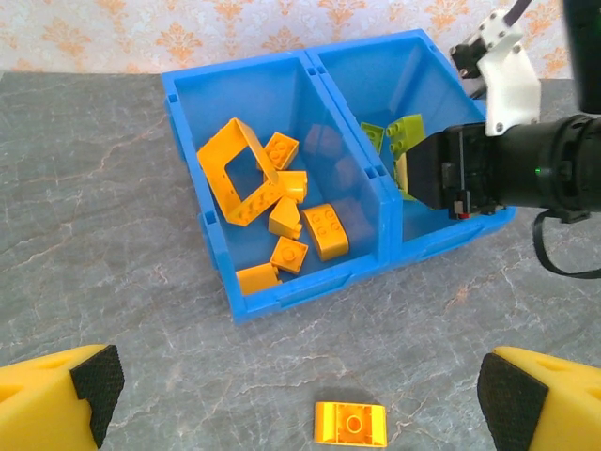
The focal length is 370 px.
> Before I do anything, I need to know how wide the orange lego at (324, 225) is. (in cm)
For the orange lego at (324, 225), the width is 3.5 cm.
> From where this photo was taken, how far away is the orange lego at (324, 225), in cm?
The camera is separated from the orange lego at (324, 225) by 39.9 cm.
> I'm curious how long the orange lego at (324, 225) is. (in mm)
The length of the orange lego at (324, 225) is about 59 mm.
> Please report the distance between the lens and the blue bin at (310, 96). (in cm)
From the viewpoint of this photo, the blue bin at (310, 96) is 39.1 cm away.
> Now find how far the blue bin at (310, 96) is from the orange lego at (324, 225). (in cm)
The direct distance between the orange lego at (324, 225) and the blue bin at (310, 96) works out to 13.9 cm.
